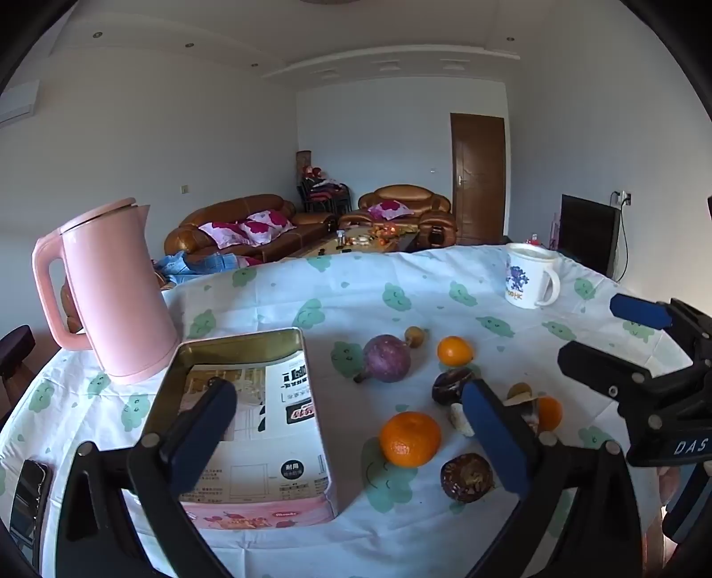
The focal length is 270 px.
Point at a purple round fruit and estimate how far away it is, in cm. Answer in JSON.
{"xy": [386, 358], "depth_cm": 25.5}
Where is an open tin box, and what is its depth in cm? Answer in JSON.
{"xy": [267, 414], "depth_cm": 23.8}
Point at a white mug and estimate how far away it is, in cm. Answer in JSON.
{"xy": [531, 276], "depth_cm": 36.7}
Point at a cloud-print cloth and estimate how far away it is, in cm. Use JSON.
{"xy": [422, 284], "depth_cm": 46.1}
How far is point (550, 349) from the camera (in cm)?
29.1
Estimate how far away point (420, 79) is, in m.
3.11
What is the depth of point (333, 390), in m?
0.27
